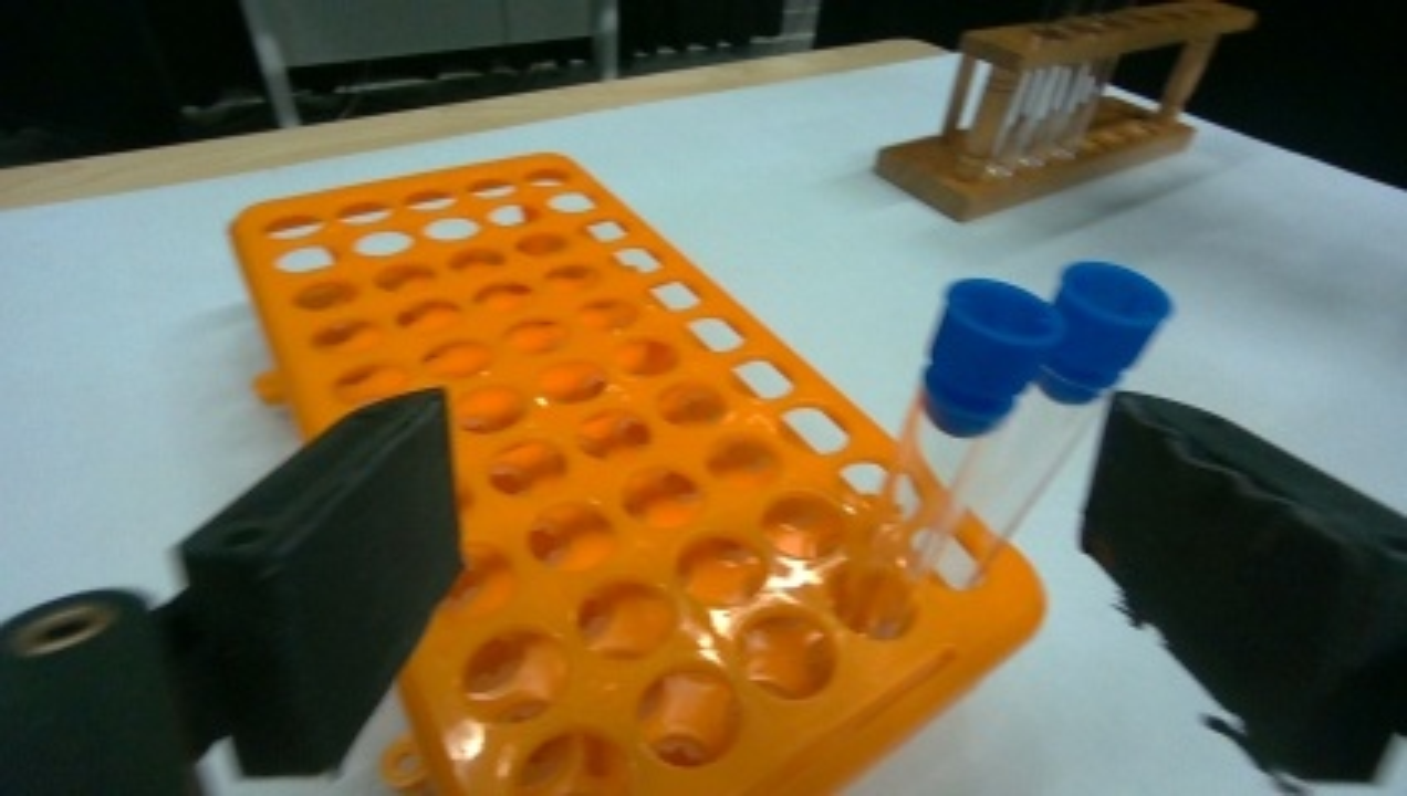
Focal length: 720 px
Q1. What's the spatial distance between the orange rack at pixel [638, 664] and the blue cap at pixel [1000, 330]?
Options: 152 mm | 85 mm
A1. 85 mm

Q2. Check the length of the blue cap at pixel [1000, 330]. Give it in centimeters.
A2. 2.3 cm.

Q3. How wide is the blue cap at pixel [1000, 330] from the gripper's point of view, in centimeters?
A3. 1.3 cm.

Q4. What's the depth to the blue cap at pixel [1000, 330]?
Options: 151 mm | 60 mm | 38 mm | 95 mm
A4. 95 mm

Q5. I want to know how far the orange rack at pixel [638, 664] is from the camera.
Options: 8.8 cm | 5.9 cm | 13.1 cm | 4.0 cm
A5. 13.1 cm

